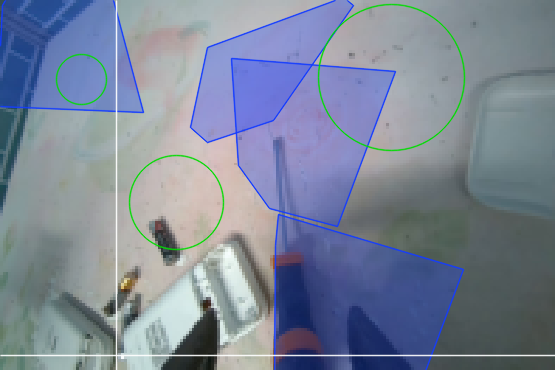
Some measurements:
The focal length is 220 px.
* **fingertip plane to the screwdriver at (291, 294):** 0.8 in
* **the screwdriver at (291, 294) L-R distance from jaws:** right 0.3 in
